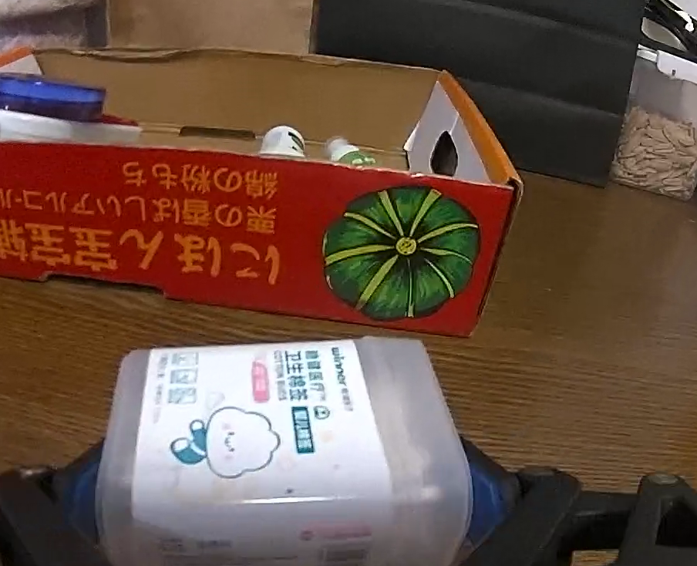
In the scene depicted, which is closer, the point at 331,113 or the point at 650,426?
the point at 650,426

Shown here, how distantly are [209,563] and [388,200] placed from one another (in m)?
0.139

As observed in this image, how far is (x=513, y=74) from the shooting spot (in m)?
0.411

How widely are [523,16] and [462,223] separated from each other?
27.2 centimetres

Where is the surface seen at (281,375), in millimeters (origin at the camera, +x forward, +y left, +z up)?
(128, 15, -21)

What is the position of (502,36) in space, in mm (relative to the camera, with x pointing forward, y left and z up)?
(399, -121, 187)

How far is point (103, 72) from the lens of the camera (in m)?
0.394

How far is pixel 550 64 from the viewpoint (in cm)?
40.3

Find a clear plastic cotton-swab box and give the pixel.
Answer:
[278, 458]

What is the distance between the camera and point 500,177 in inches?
8.45

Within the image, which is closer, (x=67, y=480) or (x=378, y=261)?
(x=67, y=480)

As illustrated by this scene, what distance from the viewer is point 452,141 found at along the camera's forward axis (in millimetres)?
310

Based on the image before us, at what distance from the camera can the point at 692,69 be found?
38.7 centimetres

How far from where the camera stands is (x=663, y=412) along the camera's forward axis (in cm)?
21.4

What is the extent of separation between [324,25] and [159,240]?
270mm

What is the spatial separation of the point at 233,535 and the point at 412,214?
0.447ft

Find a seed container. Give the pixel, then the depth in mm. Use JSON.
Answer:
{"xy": [664, 134], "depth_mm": 429}

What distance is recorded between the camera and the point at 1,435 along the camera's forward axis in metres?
0.158
